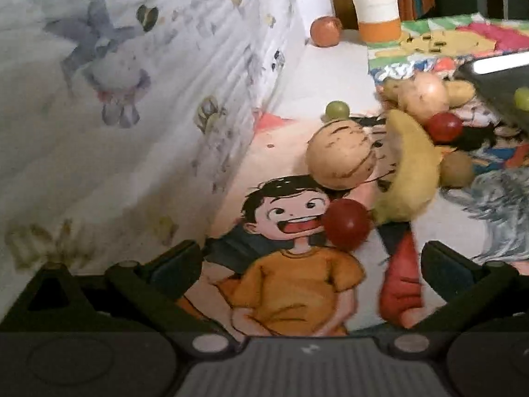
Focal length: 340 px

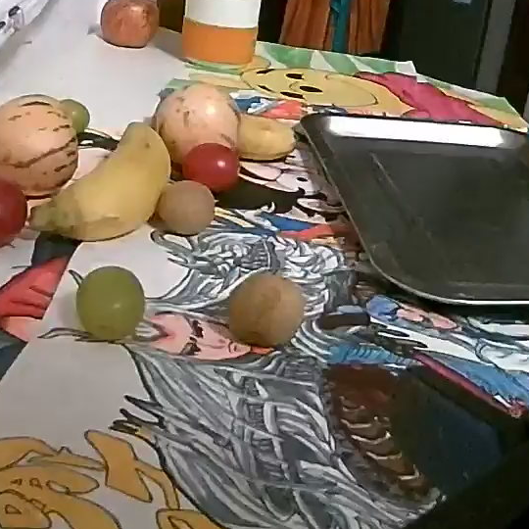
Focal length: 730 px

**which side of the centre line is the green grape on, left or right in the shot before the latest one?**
Right.

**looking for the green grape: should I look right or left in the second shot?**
Left.

